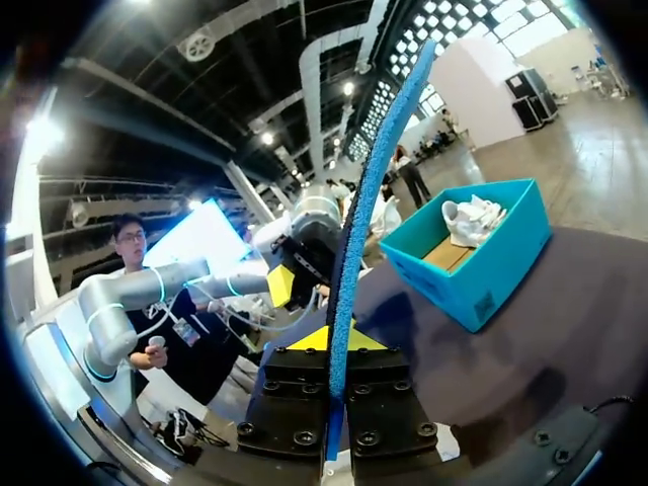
[INFO] distance from camera to pixel (232, 129) (feet): 16
[INFO] depth reading for pixel (453, 174) (feet): 13
[INFO] lens-to-pixel (410, 146) distance (feet): 21
[INFO] pixel (343, 164) z-depth (feet): 23
[INFO] pixel (284, 155) depth (from camera) (feet): 23
[INFO] pixel (419, 156) depth (feet): 21
[INFO] measured depth of pixel (313, 84) (feet): 15
[INFO] 3D dist pixel (232, 129) to the insole located at (370, 203) (feet): 22
